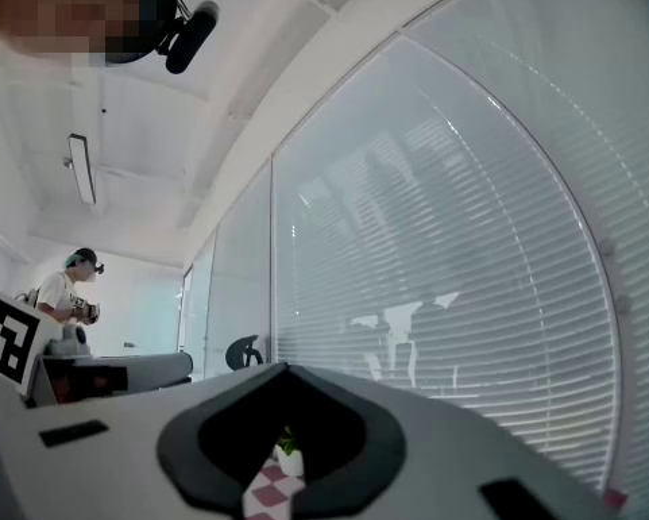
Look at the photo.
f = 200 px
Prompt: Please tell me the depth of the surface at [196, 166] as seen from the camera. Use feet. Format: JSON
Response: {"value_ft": 7.3}

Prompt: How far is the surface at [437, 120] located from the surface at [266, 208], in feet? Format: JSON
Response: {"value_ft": 3.2}

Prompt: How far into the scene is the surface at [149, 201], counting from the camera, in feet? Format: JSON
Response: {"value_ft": 8.1}

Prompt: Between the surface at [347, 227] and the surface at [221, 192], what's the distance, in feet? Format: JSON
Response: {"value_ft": 6.4}

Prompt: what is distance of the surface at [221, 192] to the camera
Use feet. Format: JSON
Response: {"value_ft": 6.8}

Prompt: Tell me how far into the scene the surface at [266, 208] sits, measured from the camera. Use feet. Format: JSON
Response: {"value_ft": 3.9}

